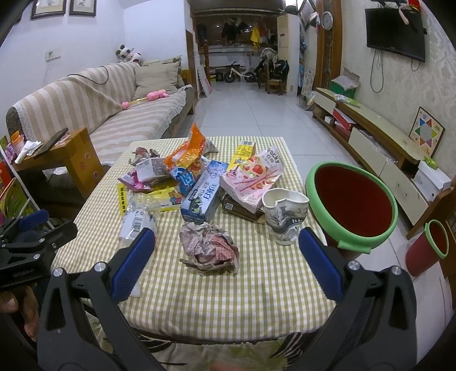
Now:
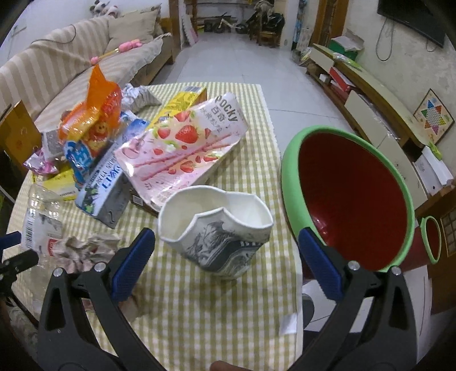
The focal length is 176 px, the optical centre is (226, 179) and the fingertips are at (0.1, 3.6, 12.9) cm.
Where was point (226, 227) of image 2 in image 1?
[287, 209]
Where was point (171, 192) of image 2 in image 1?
[254, 197]
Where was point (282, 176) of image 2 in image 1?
[307, 194]
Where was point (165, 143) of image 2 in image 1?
[248, 173]
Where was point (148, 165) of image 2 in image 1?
[241, 183]
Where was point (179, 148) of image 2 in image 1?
[255, 176]
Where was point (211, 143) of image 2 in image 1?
[268, 175]
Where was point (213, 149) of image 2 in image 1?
[269, 178]
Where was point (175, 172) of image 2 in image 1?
[254, 188]
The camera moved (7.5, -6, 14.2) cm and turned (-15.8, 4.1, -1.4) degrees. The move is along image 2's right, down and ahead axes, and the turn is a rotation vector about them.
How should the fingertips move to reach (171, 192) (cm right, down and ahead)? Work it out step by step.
In image 1: (254, 197)
Lens distortion: small
With the camera's turn undone = (254, 197) rotated by (15.8, -4.1, 1.4) degrees = (241, 149)
Disparity in x = 241 - 171 = 70 px
Pixels from centre = 241 - 226 = 15 px
Depth = (focal length * move right - pixels from centre * move ahead) / disparity = (176 * 7.5 - 15 * 14.2) / 70 = (1320 - 213) / 70 = 1107 / 70 = 15.8 cm
Right of the camera ~ -5.2 cm
Down from the camera ~ 1.2 cm
From the fingertips = (right, down, depth) - fingertips = (-5.2, 1.2, 15.8) - (0.1, 3.6, 12.9) = (-5.3, -2.4, 2.9) cm
If I closed now, would that point be between the fingertips? no
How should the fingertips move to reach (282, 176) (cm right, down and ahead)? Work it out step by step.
In image 1: (307, 194)
Lens distortion: too large to triangulate
Depth ~ 19.3 cm
Right of the camera ~ 6.3 cm
Down from the camera ~ -0.3 cm
From the fingertips = (right, down, depth) - fingertips = (6.3, -0.3, 19.3) - (0.1, 3.6, 12.9) = (6.2, -3.9, 6.4) cm
If I closed now, would that point be between the fingertips? no
